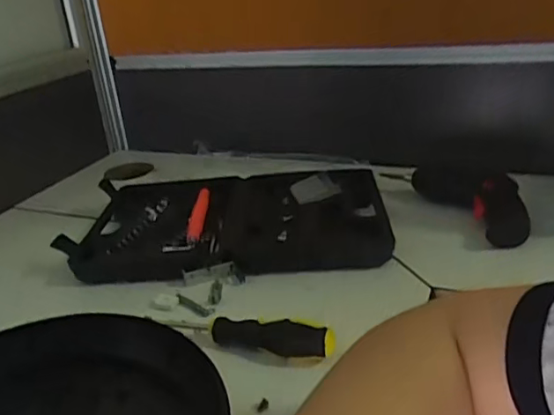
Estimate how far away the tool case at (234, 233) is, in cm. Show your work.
Edge pixels: (50, 244), (391, 229)
Real span ≈ 39.4 cm
Span in the image = √((391 − 50)² + (244 − 229)²) = 341 px
Focal length ≈ 560 px
Distance = focal length × real span / span in the image = 560 × 39.4 / 341 = 64.7 cm
